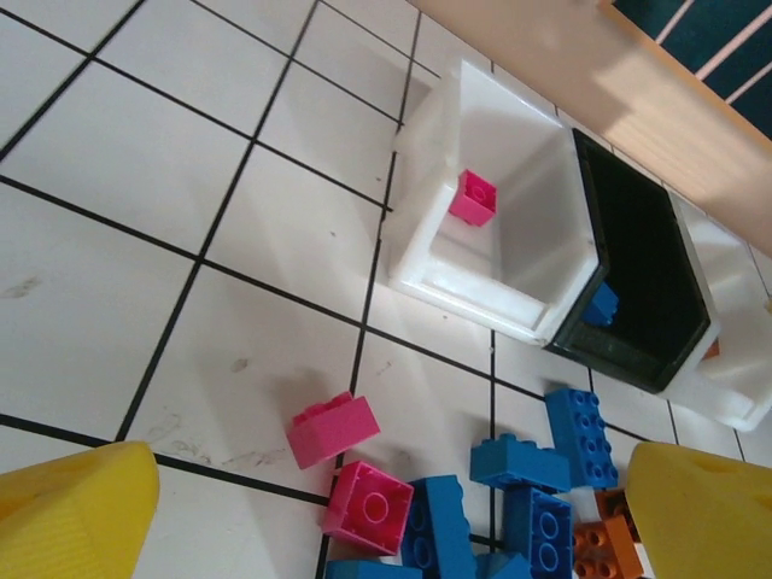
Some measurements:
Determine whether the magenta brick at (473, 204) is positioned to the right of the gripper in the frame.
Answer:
yep
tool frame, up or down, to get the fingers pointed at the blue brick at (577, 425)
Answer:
down
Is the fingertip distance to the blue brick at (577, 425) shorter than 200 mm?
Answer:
nope
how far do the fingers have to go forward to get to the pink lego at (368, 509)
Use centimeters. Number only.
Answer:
8.2
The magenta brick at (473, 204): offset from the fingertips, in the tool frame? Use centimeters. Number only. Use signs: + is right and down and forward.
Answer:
[6.4, 2.8, 28.3]
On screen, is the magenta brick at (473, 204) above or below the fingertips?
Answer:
above
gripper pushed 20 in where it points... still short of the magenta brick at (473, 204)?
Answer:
nope
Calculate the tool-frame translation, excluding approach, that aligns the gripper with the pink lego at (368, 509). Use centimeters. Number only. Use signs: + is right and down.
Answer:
[-0.9, 11.4]
